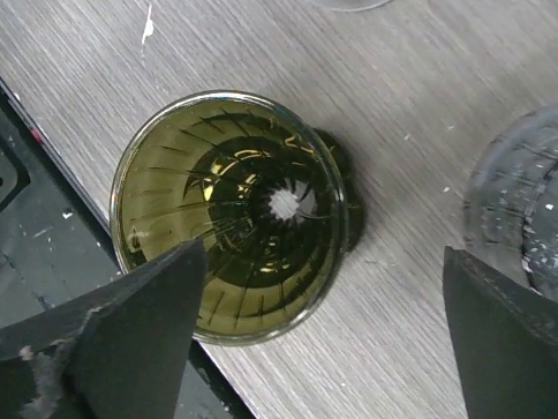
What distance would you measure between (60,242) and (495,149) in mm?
270

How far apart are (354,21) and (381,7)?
16 millimetres

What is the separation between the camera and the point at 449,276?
138 millimetres

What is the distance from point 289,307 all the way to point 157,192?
83mm

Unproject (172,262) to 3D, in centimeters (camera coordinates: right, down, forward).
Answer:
(-2.6, 1.3, 12.7)

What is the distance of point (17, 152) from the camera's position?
1.117ft

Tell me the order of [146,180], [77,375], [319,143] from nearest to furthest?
[77,375]
[319,143]
[146,180]

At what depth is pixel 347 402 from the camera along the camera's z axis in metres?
0.284

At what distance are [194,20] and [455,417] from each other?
26.9cm

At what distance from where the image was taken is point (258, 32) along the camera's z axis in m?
0.283

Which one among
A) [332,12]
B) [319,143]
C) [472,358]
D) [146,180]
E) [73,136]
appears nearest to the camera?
[472,358]

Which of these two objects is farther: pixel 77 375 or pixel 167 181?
pixel 167 181

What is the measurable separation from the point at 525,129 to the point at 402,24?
87 millimetres

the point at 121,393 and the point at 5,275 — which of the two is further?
the point at 5,275

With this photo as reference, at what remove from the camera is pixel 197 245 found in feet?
0.488

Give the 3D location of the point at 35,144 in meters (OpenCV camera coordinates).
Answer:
(-0.157, -0.042, 0.340)

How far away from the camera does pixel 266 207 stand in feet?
0.947

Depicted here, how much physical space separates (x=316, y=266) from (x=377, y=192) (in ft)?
0.235

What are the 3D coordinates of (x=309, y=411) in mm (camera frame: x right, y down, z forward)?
(19, 118, 292)

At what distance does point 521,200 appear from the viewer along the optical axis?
0.605ft

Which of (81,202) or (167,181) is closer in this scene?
(167,181)

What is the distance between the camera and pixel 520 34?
0.237 metres

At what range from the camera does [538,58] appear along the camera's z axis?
0.235 meters
